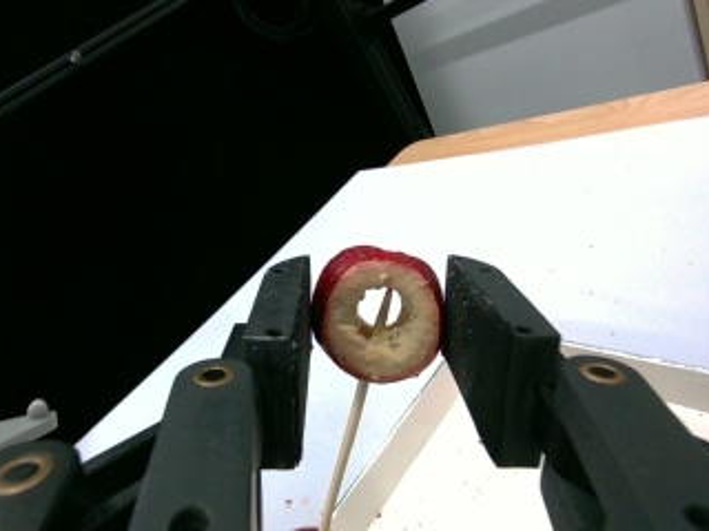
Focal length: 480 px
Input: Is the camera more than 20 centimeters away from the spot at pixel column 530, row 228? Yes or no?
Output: Yes.
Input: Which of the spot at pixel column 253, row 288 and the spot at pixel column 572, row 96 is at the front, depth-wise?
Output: The spot at pixel column 253, row 288.
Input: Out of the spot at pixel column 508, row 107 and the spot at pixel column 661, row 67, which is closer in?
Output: The spot at pixel column 661, row 67.
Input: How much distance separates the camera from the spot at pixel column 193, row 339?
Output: 50.7 centimeters.
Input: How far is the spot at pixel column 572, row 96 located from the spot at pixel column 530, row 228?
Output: 134.2 centimeters.
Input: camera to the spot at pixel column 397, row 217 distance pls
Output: 47.0 centimeters.
